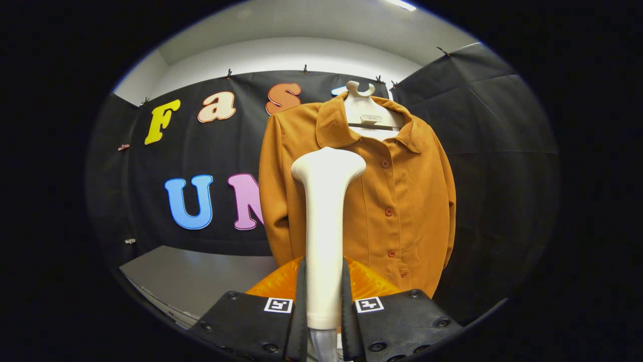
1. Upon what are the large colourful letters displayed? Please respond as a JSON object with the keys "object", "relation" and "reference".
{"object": "colourful letters", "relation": "on", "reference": "black curtain"}
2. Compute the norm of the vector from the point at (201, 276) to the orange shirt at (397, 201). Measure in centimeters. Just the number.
49.0
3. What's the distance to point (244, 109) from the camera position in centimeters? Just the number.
74.8
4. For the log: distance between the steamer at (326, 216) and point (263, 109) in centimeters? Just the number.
90.9
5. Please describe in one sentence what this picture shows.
A gripper holds a white object with a rounded, flared head in front of an orange-brown buttoned shirt on a hanger, with black curtains and colourful letters in the background.
